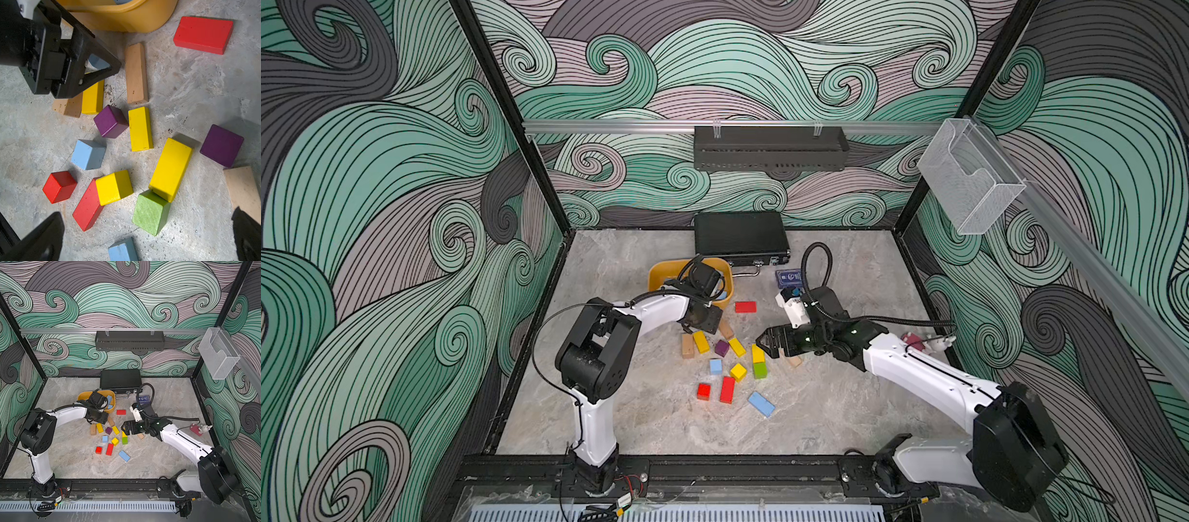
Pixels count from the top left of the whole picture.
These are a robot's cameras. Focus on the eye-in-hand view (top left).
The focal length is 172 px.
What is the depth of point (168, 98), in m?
0.217
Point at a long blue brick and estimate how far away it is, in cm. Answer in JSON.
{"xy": [124, 259], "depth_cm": 19.9}
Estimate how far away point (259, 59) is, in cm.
18.2
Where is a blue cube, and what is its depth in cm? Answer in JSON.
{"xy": [88, 154], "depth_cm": 22.1}
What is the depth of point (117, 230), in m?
0.223
